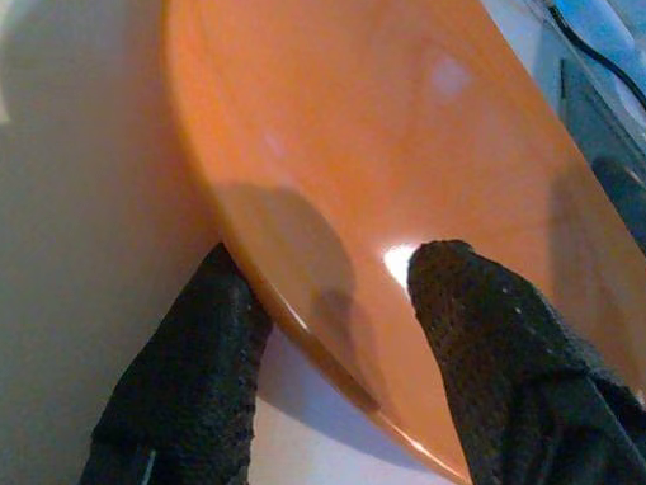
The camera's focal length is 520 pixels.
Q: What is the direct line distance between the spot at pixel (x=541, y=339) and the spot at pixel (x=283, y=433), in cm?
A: I get 5.0 cm.
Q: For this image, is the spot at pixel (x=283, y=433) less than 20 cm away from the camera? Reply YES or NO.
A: YES
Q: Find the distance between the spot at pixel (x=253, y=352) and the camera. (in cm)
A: Around 7.6 cm.
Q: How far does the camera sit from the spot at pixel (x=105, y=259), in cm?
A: It's about 8.6 cm away.
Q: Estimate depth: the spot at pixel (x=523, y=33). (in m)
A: Around 0.353 m.
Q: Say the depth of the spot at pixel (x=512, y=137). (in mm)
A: The spot at pixel (x=512, y=137) sits about 229 mm away.
